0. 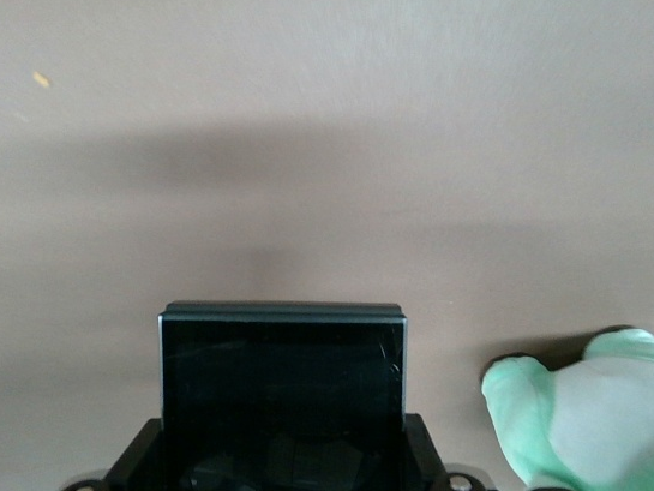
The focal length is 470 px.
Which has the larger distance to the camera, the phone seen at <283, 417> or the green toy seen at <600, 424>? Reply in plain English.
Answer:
The green toy, it's more distant.
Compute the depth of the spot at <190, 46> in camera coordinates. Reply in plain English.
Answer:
Roughly 9in.
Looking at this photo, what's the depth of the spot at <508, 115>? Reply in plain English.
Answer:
Roughly 9in.
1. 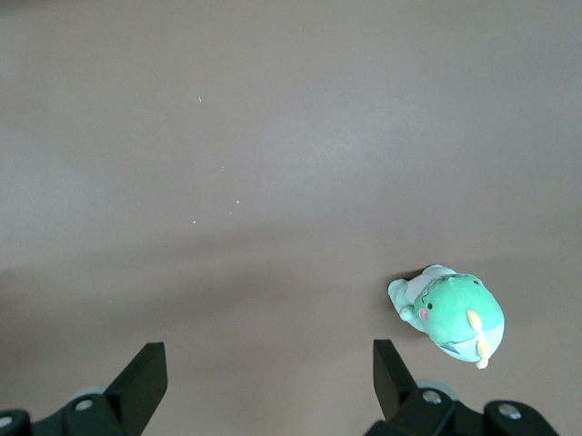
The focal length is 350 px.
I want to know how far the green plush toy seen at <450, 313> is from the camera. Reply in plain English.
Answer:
Roughly 17in.
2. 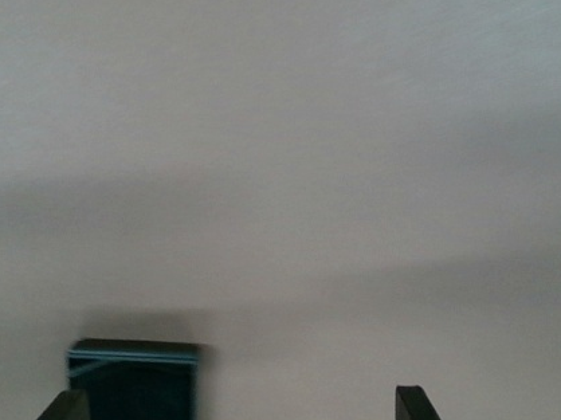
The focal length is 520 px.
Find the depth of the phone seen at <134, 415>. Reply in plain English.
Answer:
Close to 11in.
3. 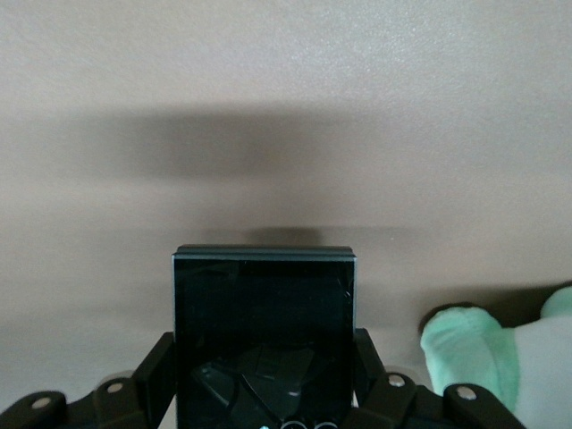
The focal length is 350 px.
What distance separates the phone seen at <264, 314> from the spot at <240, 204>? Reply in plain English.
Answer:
roughly 2in
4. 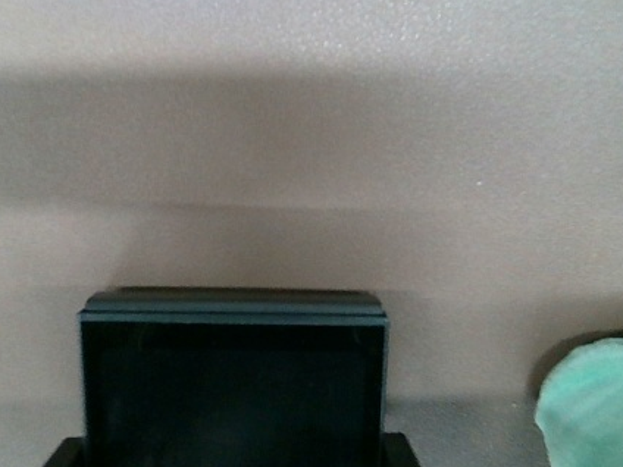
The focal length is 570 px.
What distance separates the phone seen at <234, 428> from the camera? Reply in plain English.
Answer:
The phone seen at <234, 428> sits about 5in away.
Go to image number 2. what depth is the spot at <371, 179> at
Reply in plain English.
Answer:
The camera is 11in from the spot at <371, 179>.
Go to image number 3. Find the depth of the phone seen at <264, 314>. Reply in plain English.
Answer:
5in.
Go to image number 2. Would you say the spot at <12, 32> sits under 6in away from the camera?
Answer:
no
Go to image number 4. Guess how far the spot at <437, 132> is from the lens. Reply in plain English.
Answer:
Around 5in.
